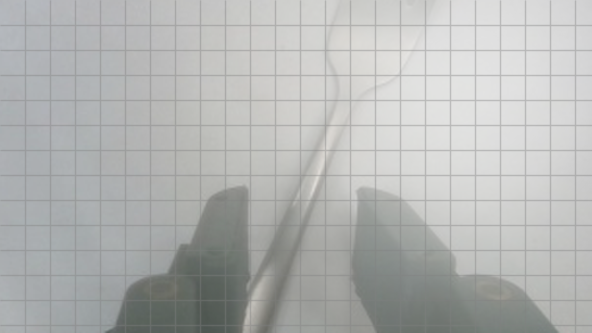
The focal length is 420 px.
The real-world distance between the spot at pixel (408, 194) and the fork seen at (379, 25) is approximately 4.7cm.
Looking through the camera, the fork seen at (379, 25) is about 12.1cm away.
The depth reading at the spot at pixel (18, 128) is 12.1cm.
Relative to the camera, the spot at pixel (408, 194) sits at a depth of 12.0cm.
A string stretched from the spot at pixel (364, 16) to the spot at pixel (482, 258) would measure 7.5cm.
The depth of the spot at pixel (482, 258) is 11.9cm.
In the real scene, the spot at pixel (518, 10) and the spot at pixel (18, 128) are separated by 14.8cm, point to point.
